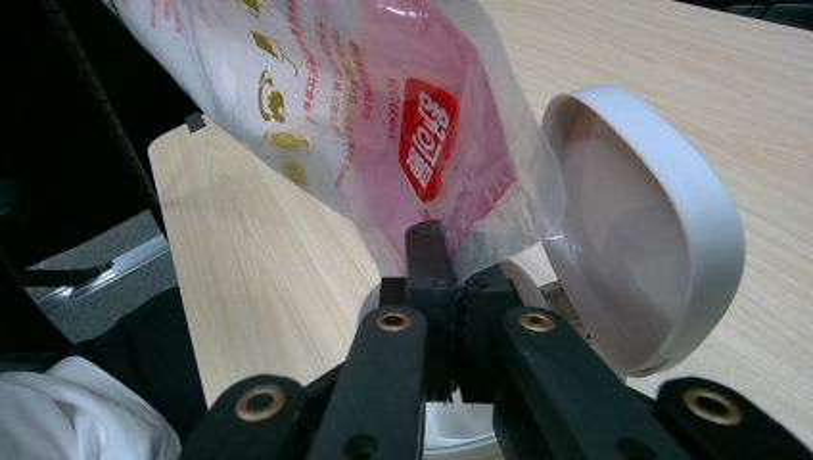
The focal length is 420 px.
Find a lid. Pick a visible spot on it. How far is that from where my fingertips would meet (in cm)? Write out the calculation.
Where the fingertips would meet: pixel (438, 261), depth: about 11.2 cm
Lid: pixel (645, 250), depth: about 10.3 cm
Ahead = object depth - fingertip depth = 10.3 - 11.2 = -0.9 cm
Right of the fingertips: about 5.1 cm
Down from the fingertips: about -0.3 cm
Total distance = sqrt(ahead^2 + right^2 + down^2) = sqrt((-0.9)^2 + 5.1^2 + (-0.3)^2) = 5.2 cm
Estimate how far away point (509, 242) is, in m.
0.089
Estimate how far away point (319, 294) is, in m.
0.310
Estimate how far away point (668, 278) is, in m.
0.096
